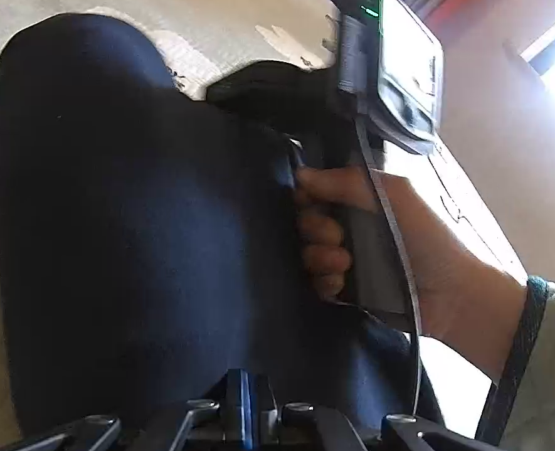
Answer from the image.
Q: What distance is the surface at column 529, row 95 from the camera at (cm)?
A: About 151.4 centimeters.
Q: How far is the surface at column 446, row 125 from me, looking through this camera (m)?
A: About 1.702 meters.
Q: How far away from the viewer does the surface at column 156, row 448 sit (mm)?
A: About 77 millimeters.
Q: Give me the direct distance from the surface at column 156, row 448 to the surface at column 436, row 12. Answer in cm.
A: About 199.3 centimeters.
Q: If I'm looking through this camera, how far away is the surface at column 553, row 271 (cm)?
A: About 144.9 centimeters.
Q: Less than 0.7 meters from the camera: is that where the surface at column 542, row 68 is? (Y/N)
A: N.
